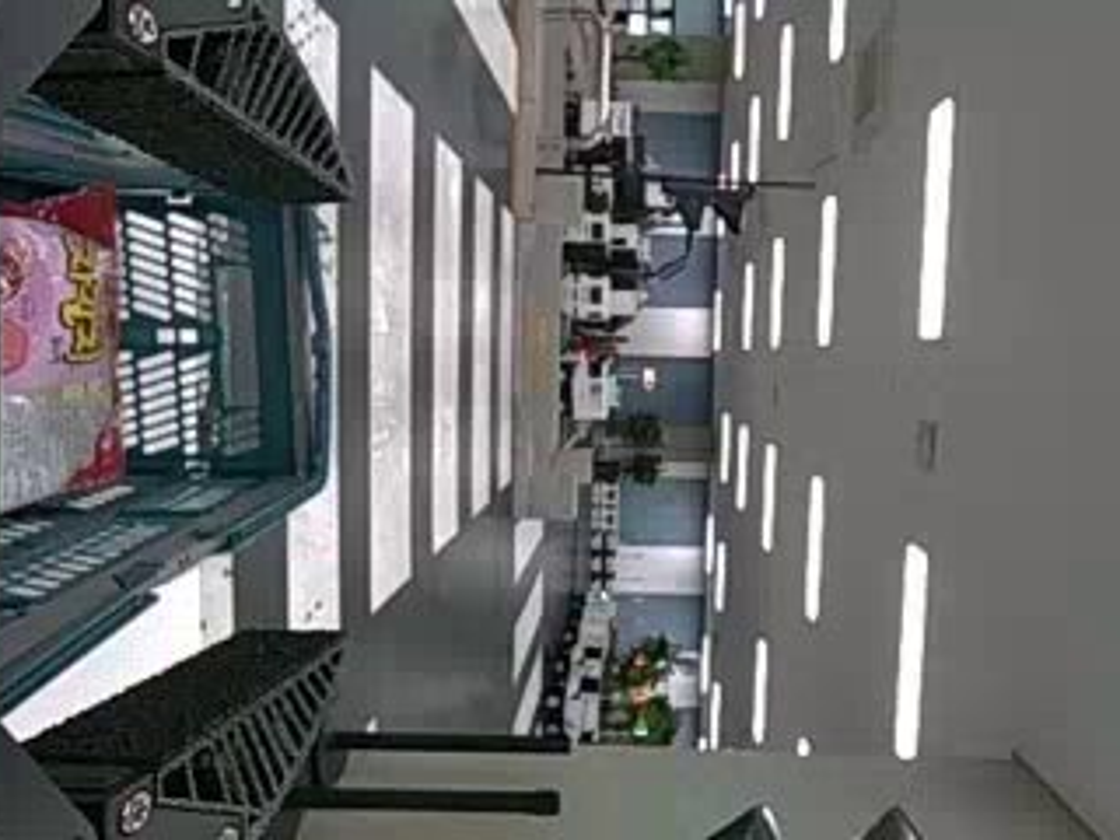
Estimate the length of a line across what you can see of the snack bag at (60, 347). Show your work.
Physical size: about 16.4 cm
Opposite edges: (58, 198), (63, 492)
Size in the image = sqrt((63 - 58)^2 + (492 - 198)^2) = 294 px
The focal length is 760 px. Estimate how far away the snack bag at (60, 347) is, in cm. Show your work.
Depth = focal length * physical size / size in the image = 760 * 16.4 / 294 = 42.4 cm
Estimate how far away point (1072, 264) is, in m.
2.806
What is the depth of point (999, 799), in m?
2.758
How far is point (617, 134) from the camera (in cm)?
894.4
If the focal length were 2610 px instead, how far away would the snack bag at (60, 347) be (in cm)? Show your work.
Depth = focal length * physical size / size in the image = 2610 * 16.4 / 294 = 145.6 cm
